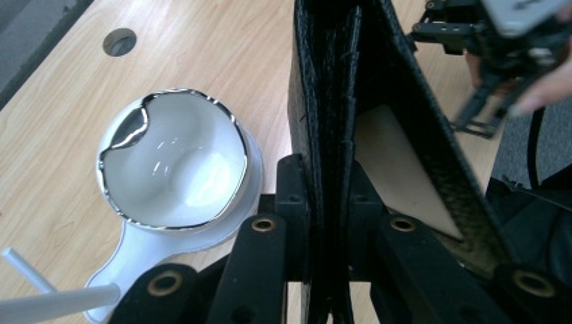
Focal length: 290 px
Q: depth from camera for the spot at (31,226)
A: roughly 0.338 m
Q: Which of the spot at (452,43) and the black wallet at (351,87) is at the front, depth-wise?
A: the black wallet at (351,87)
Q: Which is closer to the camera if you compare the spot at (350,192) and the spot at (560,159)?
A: the spot at (350,192)
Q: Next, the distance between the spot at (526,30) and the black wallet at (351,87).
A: roughly 0.192 m
